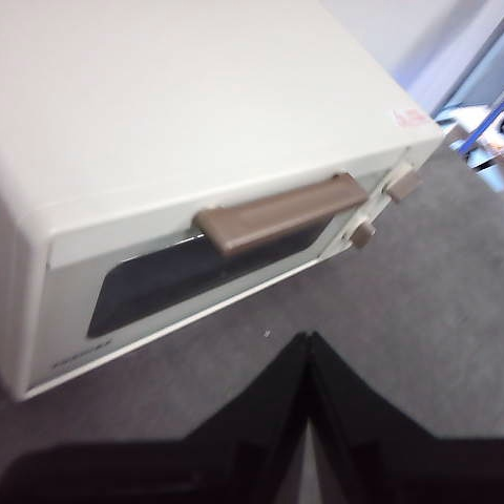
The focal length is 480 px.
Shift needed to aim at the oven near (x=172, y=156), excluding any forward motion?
0.071 metres to the left / 0.031 metres up.
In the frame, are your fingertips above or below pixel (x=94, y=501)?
Above.
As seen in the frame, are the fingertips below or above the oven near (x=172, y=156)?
Below.
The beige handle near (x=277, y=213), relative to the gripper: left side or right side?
Left.
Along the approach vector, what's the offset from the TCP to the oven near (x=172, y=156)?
Roughly 0.145 metres.
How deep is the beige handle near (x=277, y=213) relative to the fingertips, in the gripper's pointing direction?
Roughly 0.165 metres.
